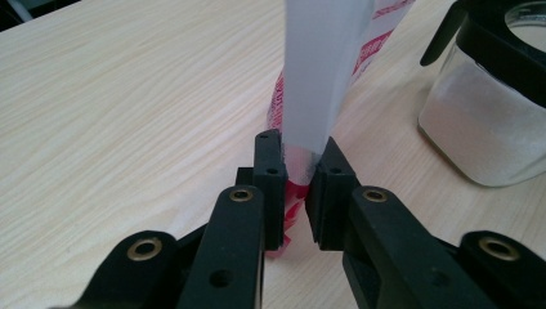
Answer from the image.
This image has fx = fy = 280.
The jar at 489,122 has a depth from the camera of 5.9 in.
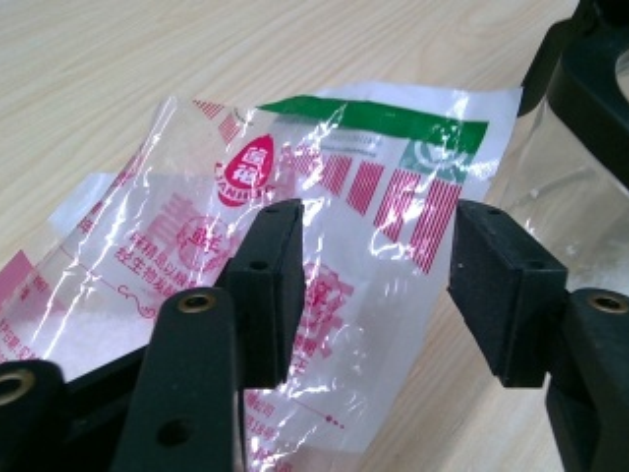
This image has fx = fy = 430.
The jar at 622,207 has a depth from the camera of 5.1 in.
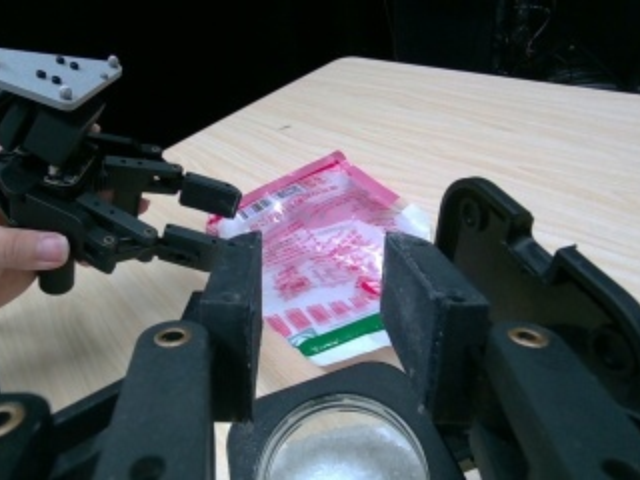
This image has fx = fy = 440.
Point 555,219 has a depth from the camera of 13.3 in.
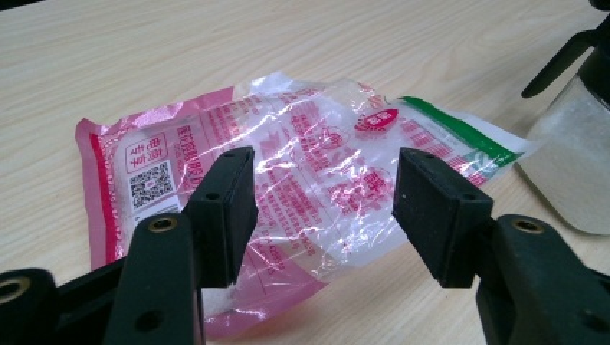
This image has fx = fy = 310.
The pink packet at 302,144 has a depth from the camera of 7.4 in.
